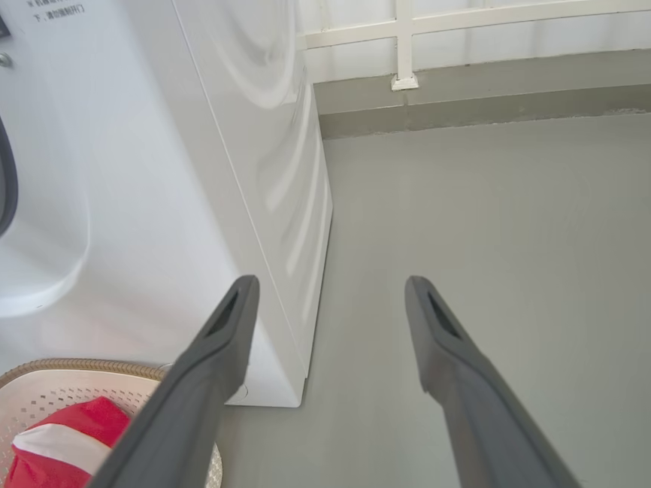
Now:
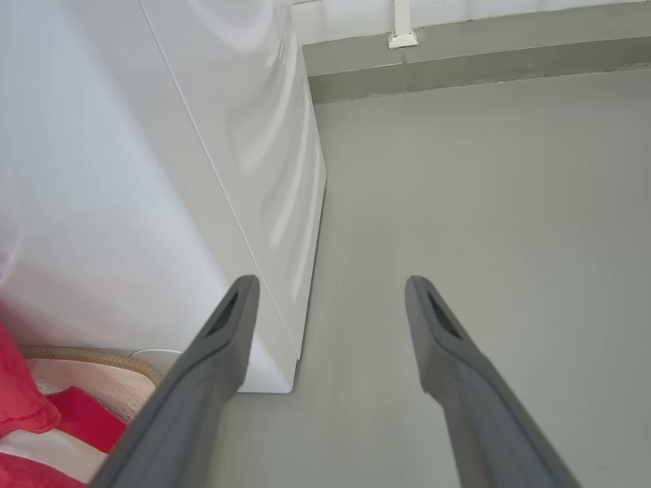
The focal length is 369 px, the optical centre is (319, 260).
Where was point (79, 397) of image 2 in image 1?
[106, 406]
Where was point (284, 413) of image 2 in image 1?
[293, 426]
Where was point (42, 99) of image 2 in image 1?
[125, 158]
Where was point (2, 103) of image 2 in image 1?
[92, 159]
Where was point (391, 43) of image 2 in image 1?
[393, 86]
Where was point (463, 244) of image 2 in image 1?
[459, 273]
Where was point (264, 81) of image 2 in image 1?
[284, 130]
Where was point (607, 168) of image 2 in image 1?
[592, 205]
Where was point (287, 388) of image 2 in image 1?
[296, 403]
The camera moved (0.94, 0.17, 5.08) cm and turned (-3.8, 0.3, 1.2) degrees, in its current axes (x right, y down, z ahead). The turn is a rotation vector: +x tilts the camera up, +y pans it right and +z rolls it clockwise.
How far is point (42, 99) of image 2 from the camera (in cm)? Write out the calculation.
Match in image 1: (125, 158)
Lens distortion: too large to triangulate
Depth by eye ≈ 17.3 cm
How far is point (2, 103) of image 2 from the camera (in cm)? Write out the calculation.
Match in image 1: (92, 159)
Lens distortion: too large to triangulate
Depth by eye ≈ 17.6 cm
